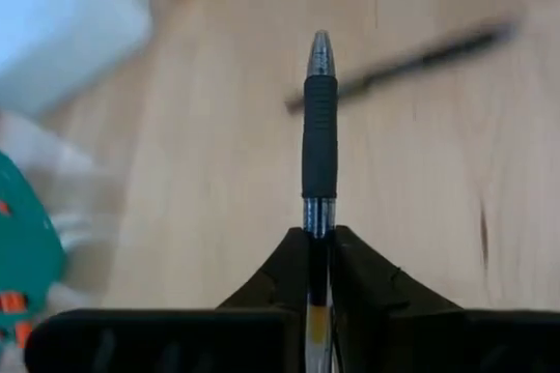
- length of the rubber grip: 1.4 inches
